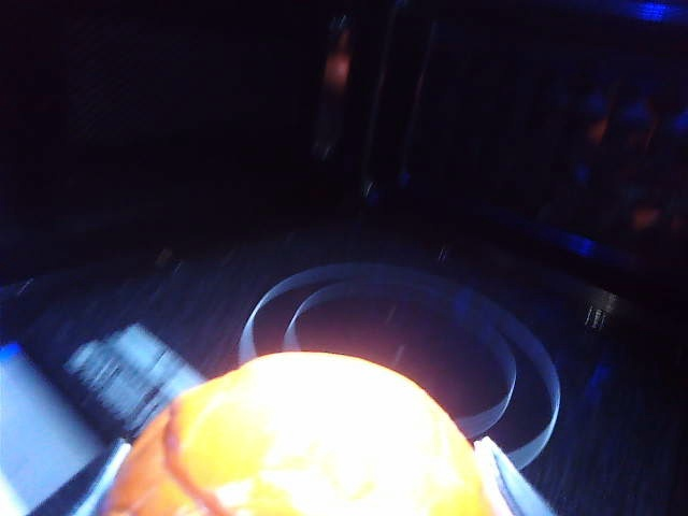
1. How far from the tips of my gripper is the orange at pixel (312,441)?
26 millimetres.
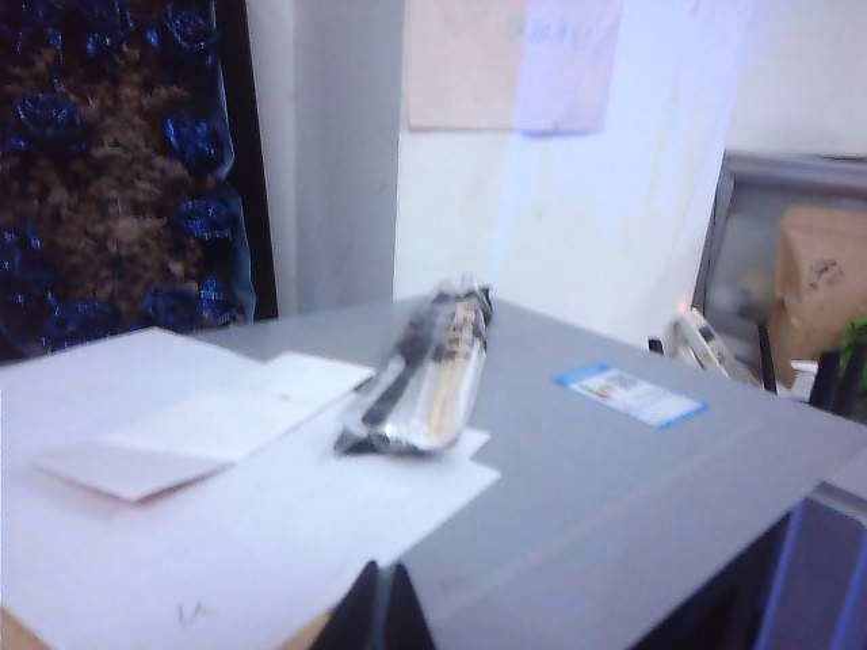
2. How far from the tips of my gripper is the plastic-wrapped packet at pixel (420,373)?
200 millimetres.
